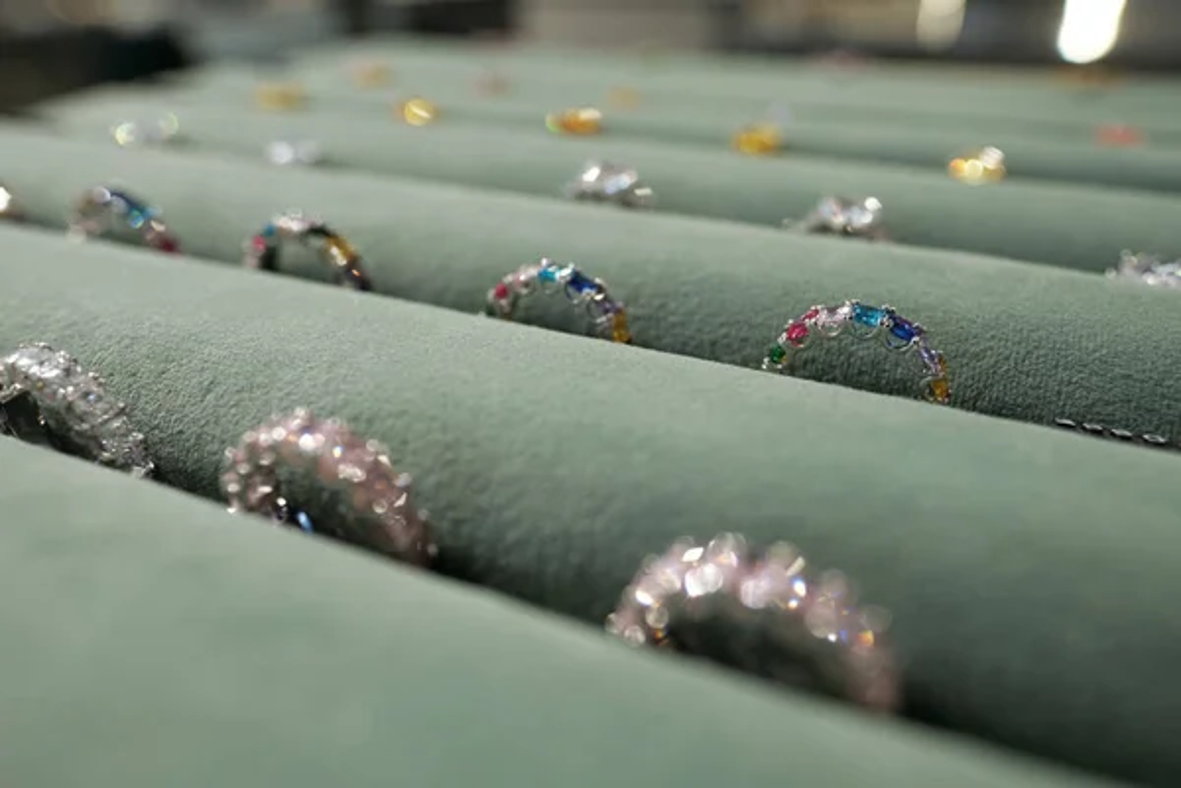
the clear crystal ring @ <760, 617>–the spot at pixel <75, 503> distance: 5.5 cm
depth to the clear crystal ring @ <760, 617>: 11.8 cm
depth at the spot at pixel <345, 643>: 11.4 cm
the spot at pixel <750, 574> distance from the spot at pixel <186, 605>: 4.1 cm
